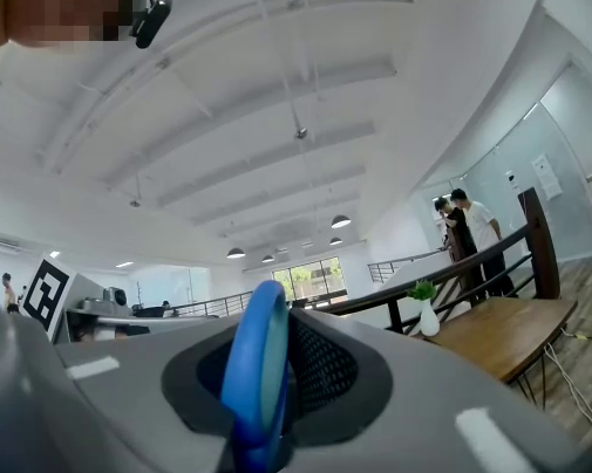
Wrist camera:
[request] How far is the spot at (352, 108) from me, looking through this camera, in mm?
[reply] 2779 millimeters
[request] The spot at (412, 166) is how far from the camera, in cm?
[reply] 268.4 centimeters
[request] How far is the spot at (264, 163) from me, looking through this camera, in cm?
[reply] 361.1 centimeters
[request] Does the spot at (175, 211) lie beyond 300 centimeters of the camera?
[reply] yes
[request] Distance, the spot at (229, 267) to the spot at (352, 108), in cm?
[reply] 690.4 centimeters
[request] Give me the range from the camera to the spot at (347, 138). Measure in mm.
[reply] 3416 millimeters
